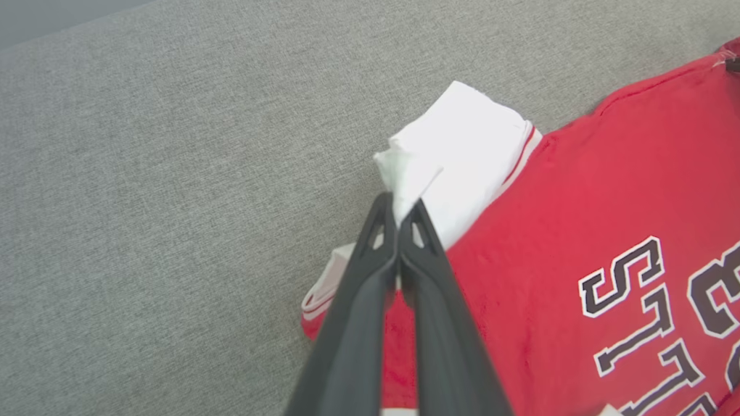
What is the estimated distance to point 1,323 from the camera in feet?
0.567

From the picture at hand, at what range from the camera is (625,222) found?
21.5cm

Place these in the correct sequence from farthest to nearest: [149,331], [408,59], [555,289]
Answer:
[408,59]
[555,289]
[149,331]

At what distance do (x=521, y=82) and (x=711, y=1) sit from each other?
0.806 feet

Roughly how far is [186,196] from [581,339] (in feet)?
0.756

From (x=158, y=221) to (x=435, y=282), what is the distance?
0.171 m

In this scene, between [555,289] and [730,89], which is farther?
[730,89]

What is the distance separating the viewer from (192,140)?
0.670ft

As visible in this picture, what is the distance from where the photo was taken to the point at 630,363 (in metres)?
0.198

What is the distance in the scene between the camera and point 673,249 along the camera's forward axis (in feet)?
0.704

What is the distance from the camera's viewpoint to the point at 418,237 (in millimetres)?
89

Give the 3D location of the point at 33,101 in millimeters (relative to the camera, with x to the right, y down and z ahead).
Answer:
(-202, -63, 207)

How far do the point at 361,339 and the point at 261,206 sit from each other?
0.480 feet

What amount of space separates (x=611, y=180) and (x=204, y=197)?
0.248 metres

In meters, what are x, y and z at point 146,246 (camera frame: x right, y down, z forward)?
(-0.115, 0.020, 0.187)

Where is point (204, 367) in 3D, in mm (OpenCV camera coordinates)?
(-78, 76, 176)

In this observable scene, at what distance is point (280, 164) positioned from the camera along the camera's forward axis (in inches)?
8.03

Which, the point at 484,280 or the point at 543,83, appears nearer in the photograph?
the point at 484,280

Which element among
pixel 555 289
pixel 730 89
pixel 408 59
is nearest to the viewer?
pixel 555 289

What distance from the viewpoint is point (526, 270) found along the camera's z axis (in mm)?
200

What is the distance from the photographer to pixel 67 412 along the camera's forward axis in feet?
0.546

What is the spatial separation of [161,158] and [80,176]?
0.043m

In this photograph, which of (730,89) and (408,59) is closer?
(408,59)
